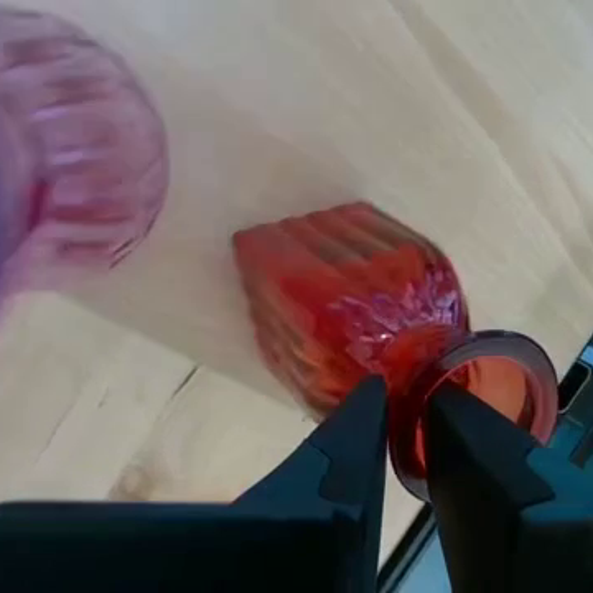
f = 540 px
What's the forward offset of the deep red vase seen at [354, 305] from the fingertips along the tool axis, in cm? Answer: 1.8cm
